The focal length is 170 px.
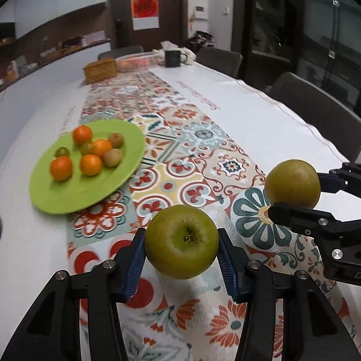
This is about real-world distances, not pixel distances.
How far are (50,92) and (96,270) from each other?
2061mm

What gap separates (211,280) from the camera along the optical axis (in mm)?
144

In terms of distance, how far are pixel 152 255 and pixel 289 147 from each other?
319mm

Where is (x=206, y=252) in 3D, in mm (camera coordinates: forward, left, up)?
(98, -16, -44)

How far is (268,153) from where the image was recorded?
27.0 cm

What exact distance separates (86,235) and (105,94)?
1.713 feet

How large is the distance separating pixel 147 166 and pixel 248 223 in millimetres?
160

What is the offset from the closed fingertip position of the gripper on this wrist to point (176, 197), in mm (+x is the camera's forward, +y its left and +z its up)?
(82, 5, 20)

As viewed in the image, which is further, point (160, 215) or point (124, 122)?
point (124, 122)

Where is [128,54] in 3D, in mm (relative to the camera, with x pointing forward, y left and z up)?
(982, 391, 958)

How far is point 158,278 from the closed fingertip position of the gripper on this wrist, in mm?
60

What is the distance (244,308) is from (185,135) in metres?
0.27

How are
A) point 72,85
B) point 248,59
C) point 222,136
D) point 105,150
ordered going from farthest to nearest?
point 248,59, point 72,85, point 222,136, point 105,150

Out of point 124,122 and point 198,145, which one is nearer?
point 198,145

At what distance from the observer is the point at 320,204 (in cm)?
19.7

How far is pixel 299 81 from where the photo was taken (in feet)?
1.25

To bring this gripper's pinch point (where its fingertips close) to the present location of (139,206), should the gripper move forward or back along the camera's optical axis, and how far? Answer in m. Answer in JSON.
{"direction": "forward", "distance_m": 0.074}

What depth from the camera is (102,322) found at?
0.04 meters

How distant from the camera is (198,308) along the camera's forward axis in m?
0.12

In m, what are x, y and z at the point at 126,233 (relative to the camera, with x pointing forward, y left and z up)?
(0.179, 0.060, -0.059)

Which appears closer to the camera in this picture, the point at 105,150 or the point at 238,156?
the point at 105,150

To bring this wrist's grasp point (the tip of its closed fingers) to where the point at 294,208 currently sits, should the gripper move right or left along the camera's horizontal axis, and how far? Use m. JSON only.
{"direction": "right", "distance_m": 0.084}

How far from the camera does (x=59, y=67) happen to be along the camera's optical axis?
1129 millimetres

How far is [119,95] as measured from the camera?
0.47 m

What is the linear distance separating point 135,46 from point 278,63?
1.86m

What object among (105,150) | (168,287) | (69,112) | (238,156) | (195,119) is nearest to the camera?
(168,287)

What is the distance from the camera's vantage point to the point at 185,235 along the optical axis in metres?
0.10
